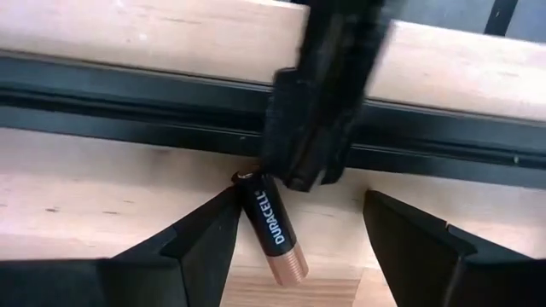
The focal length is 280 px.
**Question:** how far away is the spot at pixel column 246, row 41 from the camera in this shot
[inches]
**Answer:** 3.1

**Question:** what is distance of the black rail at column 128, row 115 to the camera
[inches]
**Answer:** 3.3

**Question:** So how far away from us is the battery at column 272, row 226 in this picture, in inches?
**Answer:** 3.7

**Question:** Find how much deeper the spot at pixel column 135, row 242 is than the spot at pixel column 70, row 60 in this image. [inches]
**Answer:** 1.0

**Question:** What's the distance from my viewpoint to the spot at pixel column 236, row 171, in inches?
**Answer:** 3.7

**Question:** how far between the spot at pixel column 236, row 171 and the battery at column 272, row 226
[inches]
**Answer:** 0.9

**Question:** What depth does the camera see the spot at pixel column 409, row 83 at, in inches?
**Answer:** 3.4

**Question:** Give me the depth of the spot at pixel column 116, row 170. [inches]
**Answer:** 3.7

